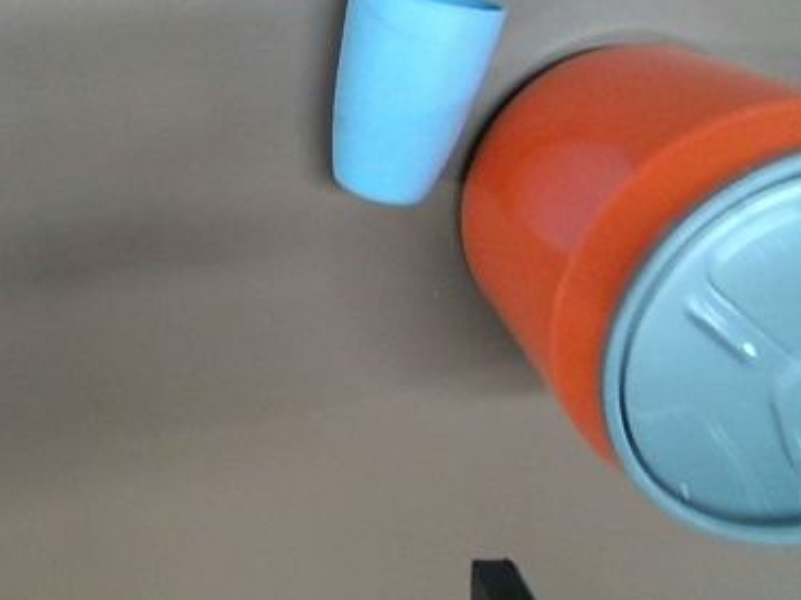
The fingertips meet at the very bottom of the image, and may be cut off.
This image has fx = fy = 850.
Input: Right or left: which way to slide the gripper toward the small light-blue tapered plastic cup?
Output: right
Input: is the orange can more right than the gripper fingers
Output: Yes
Input: Looking at the wrist feed, should the fingers be moved up or down to point at the small light-blue tapered plastic cup?
Output: up
Input: Based on the wrist camera, what up or down move of the end effector aligns it with the orange can? I need it in cm.
Output: 8.9 up
